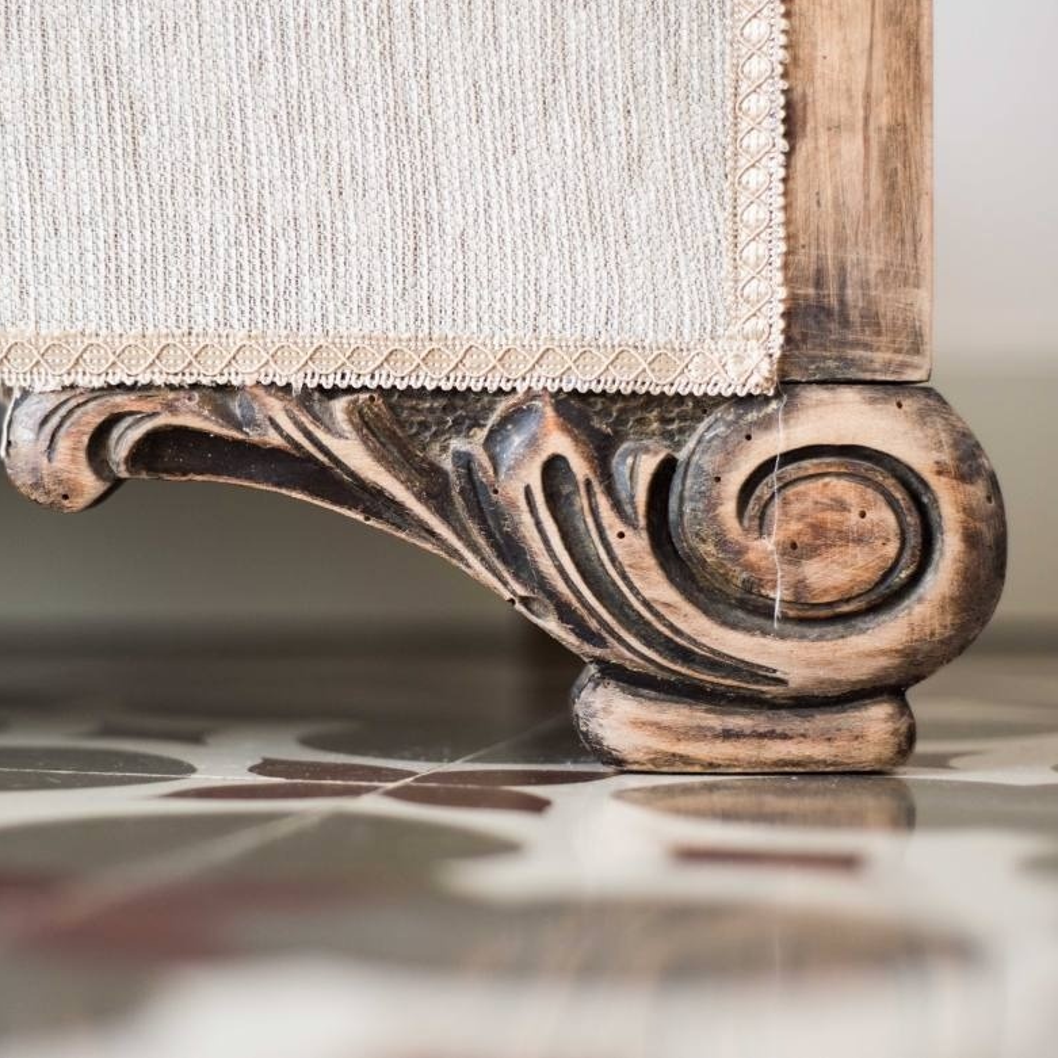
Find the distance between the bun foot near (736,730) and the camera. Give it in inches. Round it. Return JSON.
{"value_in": 17}
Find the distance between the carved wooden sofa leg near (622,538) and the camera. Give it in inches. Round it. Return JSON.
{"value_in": 17}
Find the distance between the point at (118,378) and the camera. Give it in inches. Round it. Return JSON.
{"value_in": 17}
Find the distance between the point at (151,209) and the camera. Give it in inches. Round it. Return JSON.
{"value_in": 16}
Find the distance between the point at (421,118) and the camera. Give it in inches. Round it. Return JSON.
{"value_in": 17}
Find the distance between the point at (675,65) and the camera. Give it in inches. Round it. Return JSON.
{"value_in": 17}
